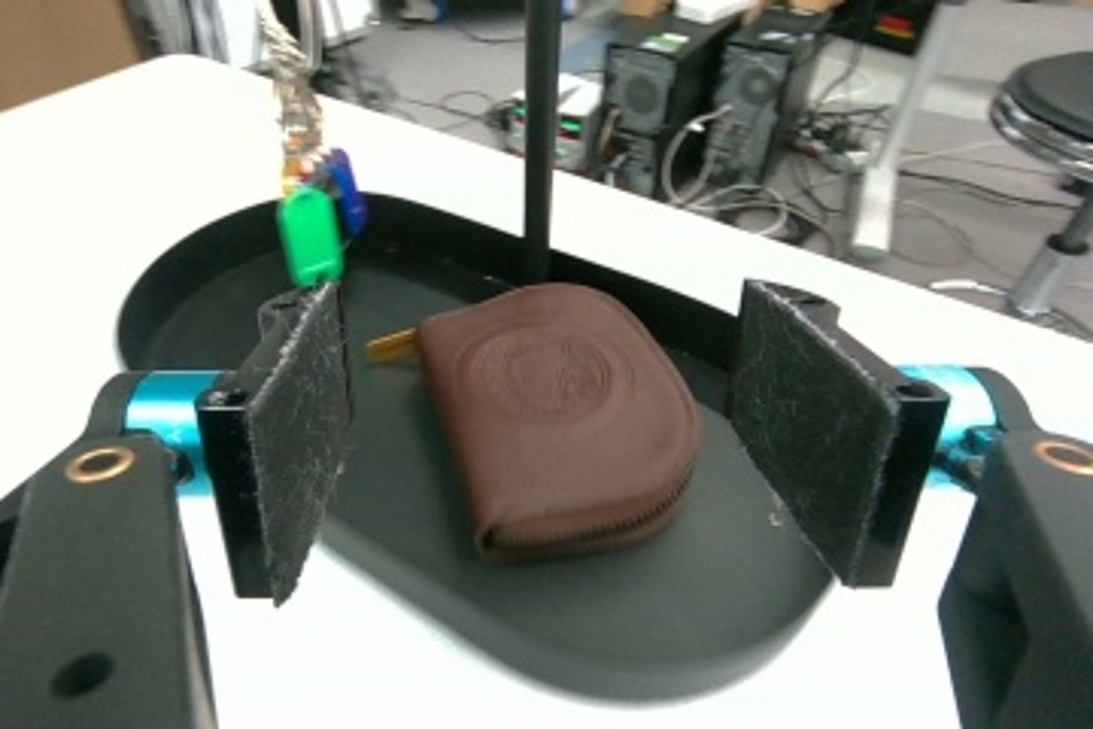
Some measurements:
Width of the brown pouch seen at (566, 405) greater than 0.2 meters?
no

